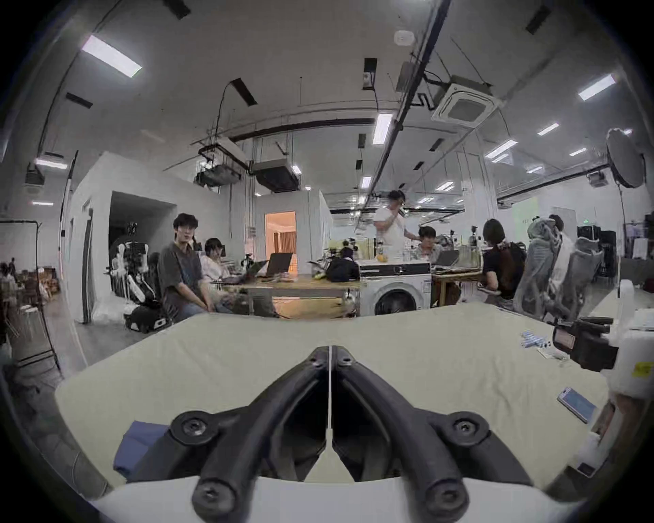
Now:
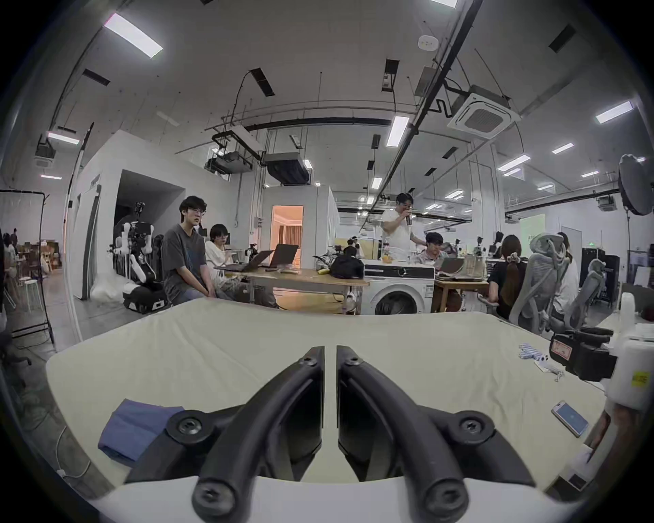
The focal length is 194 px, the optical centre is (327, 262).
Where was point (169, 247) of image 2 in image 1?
[165, 264]
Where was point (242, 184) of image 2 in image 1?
[232, 195]
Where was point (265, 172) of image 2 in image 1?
[254, 181]
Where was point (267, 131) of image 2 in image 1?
[253, 141]
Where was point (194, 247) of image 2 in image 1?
[190, 263]
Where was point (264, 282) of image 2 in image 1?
[262, 292]
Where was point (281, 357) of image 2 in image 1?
[281, 366]
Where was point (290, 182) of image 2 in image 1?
[280, 189]
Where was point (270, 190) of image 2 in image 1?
[261, 199]
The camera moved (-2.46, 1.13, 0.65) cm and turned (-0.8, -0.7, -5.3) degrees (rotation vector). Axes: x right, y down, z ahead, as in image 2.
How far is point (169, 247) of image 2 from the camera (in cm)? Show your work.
In image 1: (165, 264)
Lens distortion: too large to triangulate
Depth ≈ 118.6 cm
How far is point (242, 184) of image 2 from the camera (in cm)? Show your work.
In image 1: (232, 195)
Lens distortion: too large to triangulate
Depth ≈ 575.2 cm
